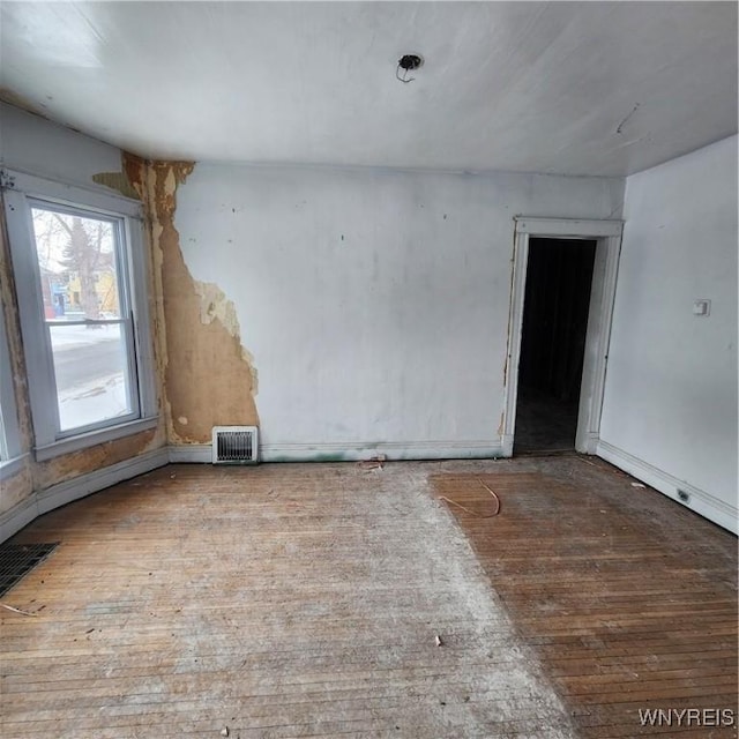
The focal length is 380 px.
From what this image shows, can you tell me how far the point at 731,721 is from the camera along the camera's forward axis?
4.73ft

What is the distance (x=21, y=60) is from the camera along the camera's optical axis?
6.11ft

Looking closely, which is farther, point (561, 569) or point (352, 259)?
point (352, 259)

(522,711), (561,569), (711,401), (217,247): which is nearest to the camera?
(522,711)

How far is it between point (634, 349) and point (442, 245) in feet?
6.44

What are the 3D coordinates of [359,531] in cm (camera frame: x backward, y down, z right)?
(-260, 110, -7)

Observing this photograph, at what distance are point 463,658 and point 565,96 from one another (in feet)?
9.32

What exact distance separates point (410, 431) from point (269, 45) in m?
3.02

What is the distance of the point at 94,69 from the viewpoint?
6.28 feet

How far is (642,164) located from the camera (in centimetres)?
315

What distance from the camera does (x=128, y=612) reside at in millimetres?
1895

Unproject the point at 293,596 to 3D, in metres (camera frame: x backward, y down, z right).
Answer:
(-2.01, 1.19, -0.40)

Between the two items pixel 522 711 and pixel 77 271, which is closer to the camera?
pixel 522 711

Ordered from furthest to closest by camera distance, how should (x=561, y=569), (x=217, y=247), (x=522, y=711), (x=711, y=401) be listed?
(x=217, y=247) → (x=711, y=401) → (x=561, y=569) → (x=522, y=711)

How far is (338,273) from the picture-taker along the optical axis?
11.4ft

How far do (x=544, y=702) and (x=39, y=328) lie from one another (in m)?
3.46

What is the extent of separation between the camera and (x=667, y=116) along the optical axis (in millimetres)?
2297

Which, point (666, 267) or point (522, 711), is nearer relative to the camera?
point (522, 711)

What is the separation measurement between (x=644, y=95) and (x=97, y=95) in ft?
9.92

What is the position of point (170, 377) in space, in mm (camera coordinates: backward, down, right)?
(-3500, 69, -1819)

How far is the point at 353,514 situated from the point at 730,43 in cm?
318

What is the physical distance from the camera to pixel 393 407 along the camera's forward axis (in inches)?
146

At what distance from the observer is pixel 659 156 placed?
116 inches
